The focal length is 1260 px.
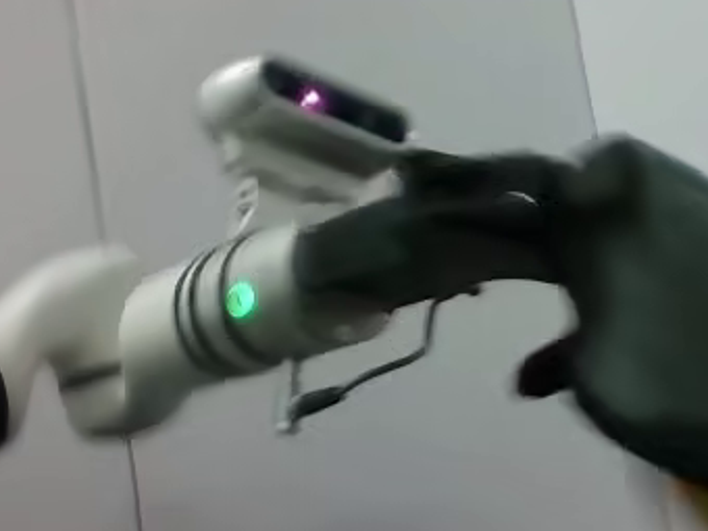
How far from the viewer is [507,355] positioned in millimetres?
895

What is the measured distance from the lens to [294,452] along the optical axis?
829 mm

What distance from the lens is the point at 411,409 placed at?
862mm

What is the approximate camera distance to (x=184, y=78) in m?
0.868

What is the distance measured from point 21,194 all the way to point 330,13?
0.254 meters

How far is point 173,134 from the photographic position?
2.812ft

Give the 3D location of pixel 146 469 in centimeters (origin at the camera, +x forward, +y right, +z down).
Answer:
(79.8, -12.7, 12.7)

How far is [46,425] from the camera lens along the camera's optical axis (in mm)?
787

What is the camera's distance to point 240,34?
0.888m

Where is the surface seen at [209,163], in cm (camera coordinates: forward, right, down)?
(85.9, -9.6, -6.8)

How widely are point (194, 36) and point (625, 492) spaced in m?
0.442

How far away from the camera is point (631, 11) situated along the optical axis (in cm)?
91.2

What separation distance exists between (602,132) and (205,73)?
0.997ft

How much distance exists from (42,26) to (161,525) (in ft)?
1.082

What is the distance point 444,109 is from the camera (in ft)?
3.043

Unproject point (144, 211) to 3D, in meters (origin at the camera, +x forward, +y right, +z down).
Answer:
(0.839, -0.135, -0.035)

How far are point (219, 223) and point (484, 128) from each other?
0.217m
